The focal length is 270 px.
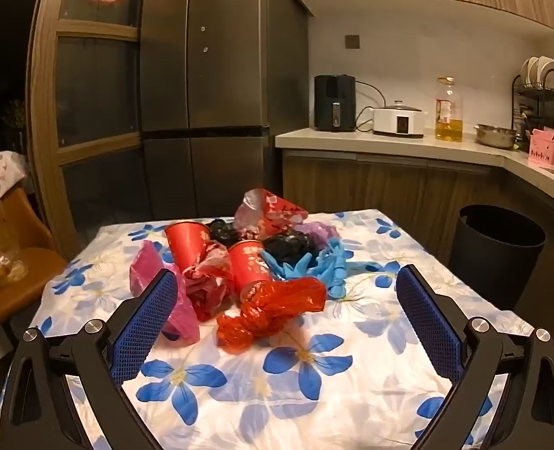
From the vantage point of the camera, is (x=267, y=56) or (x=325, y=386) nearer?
(x=325, y=386)

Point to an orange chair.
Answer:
(39, 263)

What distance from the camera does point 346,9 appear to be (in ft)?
3.618

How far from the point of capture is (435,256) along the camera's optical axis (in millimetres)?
1040

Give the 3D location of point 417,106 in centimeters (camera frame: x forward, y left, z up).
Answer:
(125.9, -80.6, 66.3)

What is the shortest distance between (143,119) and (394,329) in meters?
1.379

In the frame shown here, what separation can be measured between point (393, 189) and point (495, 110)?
97.6 centimetres

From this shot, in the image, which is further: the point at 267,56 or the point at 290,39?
the point at 290,39

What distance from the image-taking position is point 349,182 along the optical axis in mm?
1058

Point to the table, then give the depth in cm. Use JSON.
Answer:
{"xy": [290, 399], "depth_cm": 23.3}

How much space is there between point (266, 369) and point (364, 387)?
4.34 inches

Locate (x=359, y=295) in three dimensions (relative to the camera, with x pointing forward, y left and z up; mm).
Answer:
(378, -122, -108)

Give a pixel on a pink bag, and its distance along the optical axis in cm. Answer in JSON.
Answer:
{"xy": [146, 273], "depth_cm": 28.7}

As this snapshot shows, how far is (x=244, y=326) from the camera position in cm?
28.8

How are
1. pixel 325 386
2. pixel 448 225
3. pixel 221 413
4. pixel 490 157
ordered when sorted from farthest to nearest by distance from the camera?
1. pixel 448 225
2. pixel 490 157
3. pixel 325 386
4. pixel 221 413

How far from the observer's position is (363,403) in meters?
0.228

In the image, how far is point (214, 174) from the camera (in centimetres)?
112.1

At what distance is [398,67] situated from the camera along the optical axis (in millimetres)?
1213

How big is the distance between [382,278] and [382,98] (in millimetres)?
1283

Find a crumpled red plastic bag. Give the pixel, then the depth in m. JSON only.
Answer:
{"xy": [273, 307], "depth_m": 0.278}

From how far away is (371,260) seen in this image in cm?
47.3

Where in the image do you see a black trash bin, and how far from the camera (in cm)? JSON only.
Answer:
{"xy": [500, 251], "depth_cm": 34.7}

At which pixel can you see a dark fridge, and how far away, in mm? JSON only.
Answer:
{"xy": [203, 94], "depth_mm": 986}
